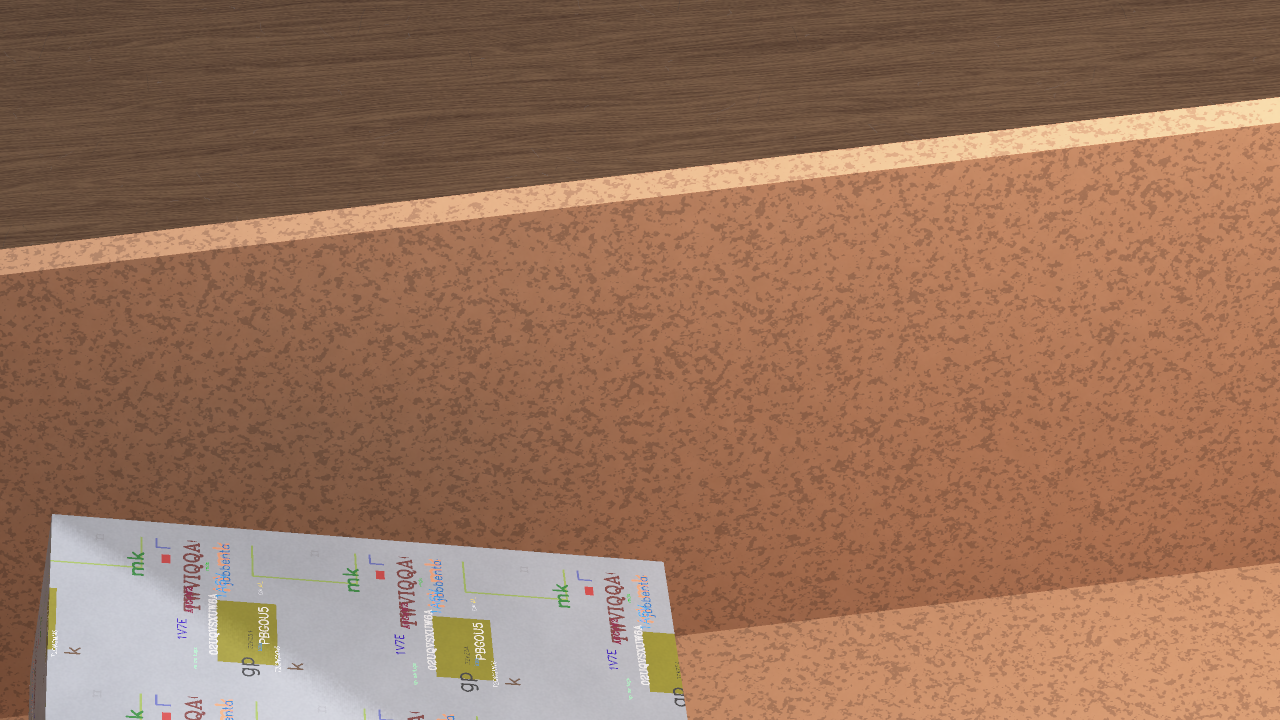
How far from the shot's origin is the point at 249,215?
2786 millimetres

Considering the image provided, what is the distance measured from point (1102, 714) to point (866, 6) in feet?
6.38

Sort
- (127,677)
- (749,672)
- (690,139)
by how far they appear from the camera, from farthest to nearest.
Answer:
(690,139) > (749,672) > (127,677)

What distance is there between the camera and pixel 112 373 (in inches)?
39.10

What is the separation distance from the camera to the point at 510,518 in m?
1.04

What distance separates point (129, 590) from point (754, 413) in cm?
20.1

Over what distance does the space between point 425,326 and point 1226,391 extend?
0.24 m

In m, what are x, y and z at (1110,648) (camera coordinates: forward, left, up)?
(1.059, -0.141, -0.086)

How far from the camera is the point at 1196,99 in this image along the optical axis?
110.44 inches

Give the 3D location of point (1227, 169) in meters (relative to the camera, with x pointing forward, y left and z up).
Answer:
(0.984, -0.163, 0.053)

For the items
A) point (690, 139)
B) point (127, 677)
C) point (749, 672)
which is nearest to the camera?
point (127, 677)

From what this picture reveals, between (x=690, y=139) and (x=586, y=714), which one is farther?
(x=690, y=139)

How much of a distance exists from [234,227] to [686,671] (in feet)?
0.66

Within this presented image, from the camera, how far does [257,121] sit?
2.88 m

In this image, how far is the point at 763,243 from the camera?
0.98 m

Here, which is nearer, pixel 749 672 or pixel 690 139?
pixel 749 672

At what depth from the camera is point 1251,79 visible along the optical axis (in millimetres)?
2820

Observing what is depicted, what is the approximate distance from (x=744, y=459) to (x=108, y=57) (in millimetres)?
2013

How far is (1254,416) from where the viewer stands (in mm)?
1043

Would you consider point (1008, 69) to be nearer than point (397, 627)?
No

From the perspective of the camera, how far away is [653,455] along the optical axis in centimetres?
103.1

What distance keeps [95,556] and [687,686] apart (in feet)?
0.70

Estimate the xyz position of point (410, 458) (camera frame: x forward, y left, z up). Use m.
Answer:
(1.023, 0.066, -0.028)
